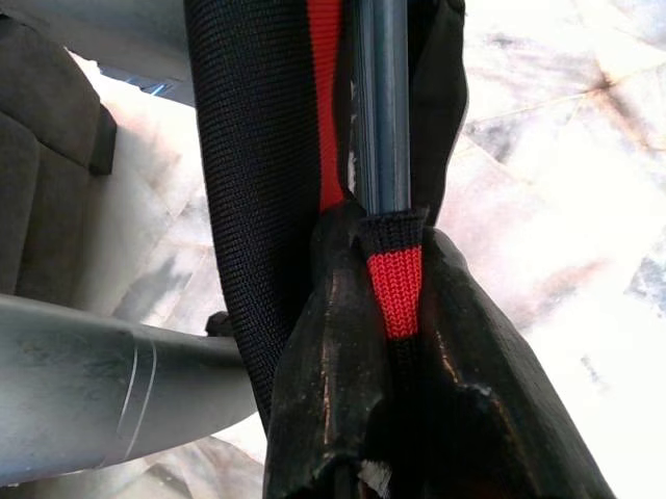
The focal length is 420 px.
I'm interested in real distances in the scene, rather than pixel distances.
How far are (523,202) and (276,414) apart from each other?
2.445ft

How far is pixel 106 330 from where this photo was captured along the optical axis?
0.745ft

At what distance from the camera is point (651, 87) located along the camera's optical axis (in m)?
0.72

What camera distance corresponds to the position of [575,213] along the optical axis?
0.70 m

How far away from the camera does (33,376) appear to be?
180mm

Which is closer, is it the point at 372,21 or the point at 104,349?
the point at 372,21

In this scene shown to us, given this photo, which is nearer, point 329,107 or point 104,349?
point 329,107

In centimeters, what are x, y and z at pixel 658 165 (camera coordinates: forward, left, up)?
(69.3, -54.1, 13.2)

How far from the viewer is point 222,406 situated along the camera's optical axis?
0.31 m

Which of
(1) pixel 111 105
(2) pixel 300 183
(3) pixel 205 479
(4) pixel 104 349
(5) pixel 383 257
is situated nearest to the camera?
(5) pixel 383 257

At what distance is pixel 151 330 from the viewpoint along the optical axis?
0.865 feet

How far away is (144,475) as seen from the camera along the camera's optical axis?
728 millimetres

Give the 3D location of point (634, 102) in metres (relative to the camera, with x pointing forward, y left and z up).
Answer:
(0.720, -0.520, 0.248)

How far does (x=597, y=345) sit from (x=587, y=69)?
0.49 m

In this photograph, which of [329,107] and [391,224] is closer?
[391,224]

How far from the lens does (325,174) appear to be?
0.10m

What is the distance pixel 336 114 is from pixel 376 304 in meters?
0.05

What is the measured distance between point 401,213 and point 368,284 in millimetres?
13

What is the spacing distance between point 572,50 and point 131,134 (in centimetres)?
88.8

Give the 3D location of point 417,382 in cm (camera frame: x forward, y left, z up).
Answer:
(6.3, -1.3, -2.1)

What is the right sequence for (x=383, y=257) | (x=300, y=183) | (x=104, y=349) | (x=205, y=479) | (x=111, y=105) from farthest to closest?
(x=111, y=105), (x=205, y=479), (x=104, y=349), (x=300, y=183), (x=383, y=257)

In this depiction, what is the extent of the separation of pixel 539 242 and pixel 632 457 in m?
0.34

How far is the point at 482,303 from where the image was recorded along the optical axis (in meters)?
0.06
